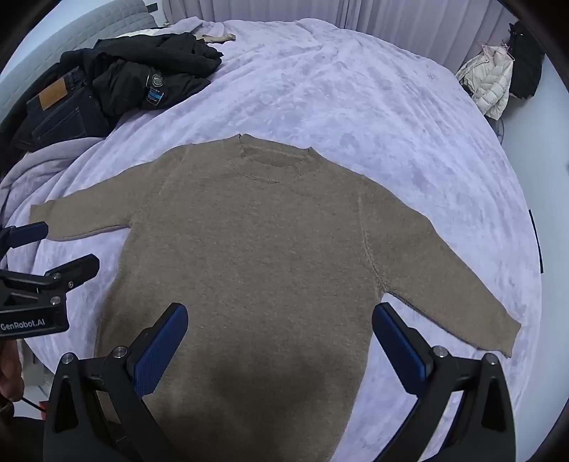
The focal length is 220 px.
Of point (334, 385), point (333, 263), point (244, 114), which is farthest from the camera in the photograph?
point (244, 114)

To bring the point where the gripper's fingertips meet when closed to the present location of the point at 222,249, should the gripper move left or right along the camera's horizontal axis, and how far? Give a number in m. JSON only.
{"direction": "left", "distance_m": 0.084}

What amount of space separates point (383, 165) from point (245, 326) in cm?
35.4

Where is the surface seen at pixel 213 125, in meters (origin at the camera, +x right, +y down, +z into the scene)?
(-0.139, -0.230, 0.382)

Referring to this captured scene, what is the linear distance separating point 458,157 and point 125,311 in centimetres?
75.4

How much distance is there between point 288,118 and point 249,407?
495mm

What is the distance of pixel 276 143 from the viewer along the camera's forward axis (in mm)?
367

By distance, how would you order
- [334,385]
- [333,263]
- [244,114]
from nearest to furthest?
[334,385] → [333,263] → [244,114]

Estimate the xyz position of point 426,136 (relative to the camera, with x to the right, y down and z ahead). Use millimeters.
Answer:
(354, -254, 406)

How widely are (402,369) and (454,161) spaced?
0.529 meters

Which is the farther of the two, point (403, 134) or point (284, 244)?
point (403, 134)

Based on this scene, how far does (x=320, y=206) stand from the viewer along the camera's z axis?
12.79 inches

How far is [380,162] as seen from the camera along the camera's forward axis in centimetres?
36.2

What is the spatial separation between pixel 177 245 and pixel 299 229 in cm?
17.9

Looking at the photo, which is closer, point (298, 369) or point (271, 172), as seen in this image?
point (298, 369)

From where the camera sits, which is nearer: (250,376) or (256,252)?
(250,376)

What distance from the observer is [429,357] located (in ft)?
0.205

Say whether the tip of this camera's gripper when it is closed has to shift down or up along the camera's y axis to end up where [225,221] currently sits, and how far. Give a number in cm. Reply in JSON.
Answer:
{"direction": "up", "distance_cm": 6.4}

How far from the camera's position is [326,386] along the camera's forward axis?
22.9 centimetres

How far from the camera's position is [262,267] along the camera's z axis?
11.35 inches

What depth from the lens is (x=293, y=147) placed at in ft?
1.199

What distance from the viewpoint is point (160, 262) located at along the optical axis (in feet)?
0.931

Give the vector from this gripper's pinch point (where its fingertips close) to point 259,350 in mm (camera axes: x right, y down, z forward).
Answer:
(-30, 101, 119)

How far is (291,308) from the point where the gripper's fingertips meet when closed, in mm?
150

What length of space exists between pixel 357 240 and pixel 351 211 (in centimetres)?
4.7

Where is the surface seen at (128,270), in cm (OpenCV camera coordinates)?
(-23.7, 4.6, 27.5)

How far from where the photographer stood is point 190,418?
202mm
